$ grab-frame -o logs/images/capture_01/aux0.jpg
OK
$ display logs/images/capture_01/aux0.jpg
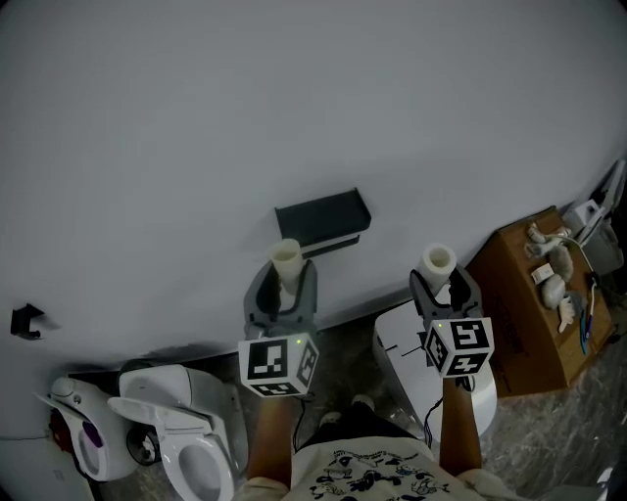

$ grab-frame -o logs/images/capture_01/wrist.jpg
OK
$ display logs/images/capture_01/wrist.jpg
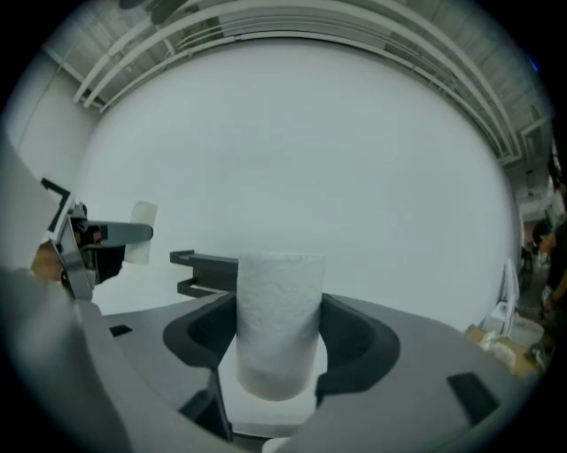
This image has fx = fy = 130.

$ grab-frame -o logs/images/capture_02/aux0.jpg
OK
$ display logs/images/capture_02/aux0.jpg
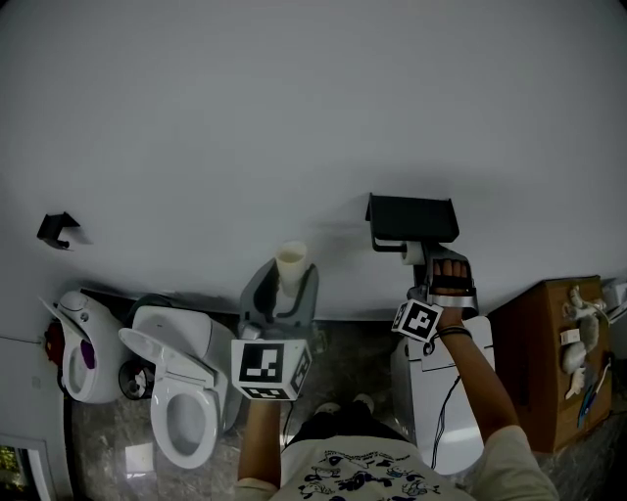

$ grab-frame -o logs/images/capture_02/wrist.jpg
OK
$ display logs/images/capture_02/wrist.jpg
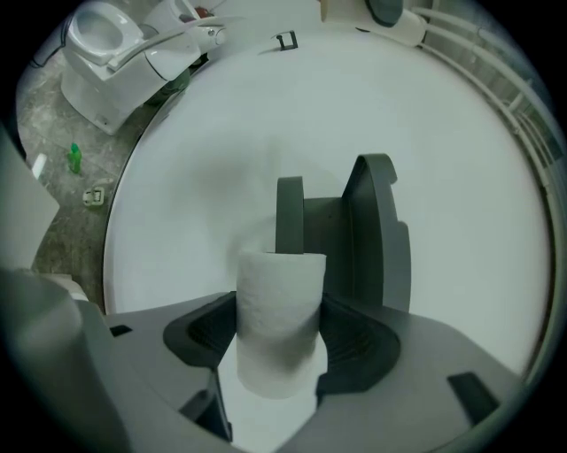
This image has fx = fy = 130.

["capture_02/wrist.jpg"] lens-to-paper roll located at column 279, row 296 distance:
7.2cm
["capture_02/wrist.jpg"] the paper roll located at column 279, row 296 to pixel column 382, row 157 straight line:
11.3cm
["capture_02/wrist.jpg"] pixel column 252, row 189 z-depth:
21.5cm
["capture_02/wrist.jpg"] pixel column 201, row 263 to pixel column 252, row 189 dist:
15.8cm
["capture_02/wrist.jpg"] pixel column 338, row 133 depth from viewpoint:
20.7cm
